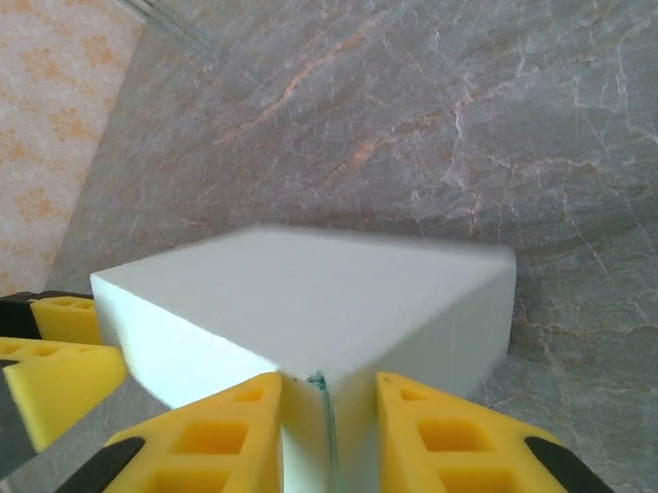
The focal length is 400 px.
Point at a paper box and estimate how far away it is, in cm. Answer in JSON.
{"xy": [327, 308], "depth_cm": 11.7}
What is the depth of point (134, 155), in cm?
50.4
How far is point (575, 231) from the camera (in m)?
0.16
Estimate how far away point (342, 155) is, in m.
0.26
